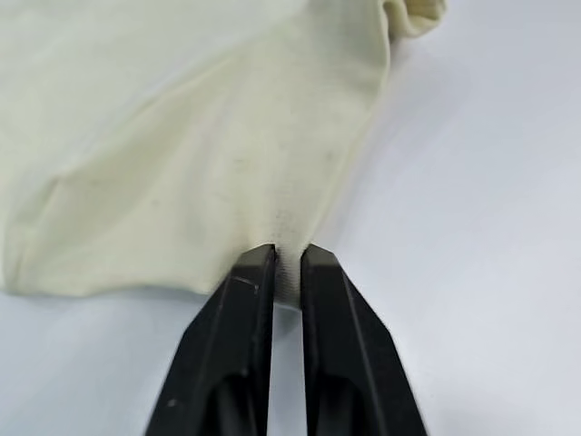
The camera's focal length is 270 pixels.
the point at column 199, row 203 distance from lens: 10.9 cm.
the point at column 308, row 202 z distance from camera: 10.3 cm.
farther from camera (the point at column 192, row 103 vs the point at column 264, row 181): The point at column 192, row 103.
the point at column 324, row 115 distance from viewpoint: 11.6 cm.
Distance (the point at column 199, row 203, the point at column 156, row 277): 3.3 cm.
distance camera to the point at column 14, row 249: 11.4 cm.
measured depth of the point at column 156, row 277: 10.6 cm.
